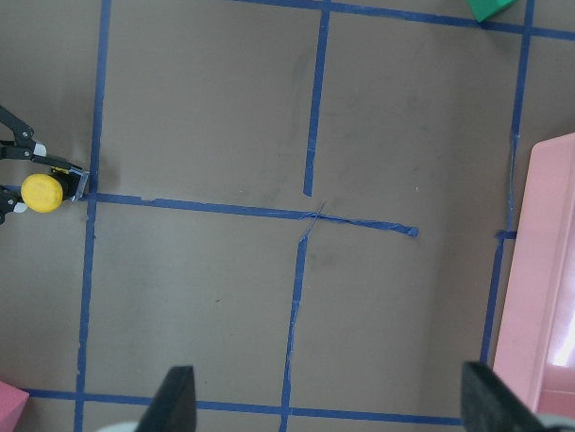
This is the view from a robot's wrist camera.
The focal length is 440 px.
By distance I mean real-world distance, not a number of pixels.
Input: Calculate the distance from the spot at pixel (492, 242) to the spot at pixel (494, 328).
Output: Straight line: 4.1 in.
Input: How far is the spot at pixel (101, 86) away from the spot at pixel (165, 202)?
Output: Estimated: 5.7 in.
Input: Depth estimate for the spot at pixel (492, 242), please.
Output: About 20.4 in.
